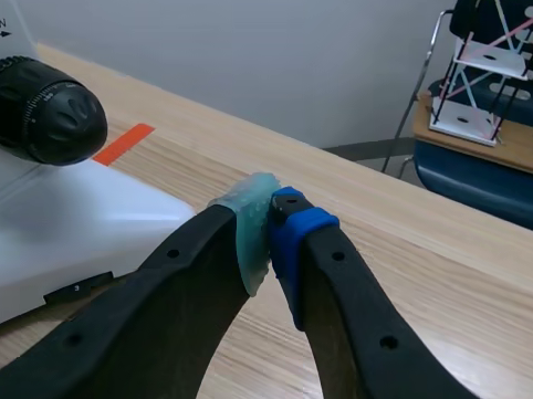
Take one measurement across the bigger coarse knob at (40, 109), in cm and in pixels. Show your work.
Actual size ~ 5.4 cm
Edge pixels: (18, 157), (59, 70)
Apparent size = sqrt((59 - 18)**2 + (157 - 70)**2) = 96 px
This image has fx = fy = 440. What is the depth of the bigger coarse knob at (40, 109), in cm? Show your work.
Distance = focal length * actual size / apparent size = 440 * 5.4 / 96 = 24.8 cm
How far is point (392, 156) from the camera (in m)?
1.640
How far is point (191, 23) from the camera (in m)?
0.980
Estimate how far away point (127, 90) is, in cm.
50.0
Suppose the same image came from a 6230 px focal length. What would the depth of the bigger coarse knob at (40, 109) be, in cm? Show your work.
Distance = focal length * actual size / apparent size = 6230 * 5.4 / 96 = 350.4 cm
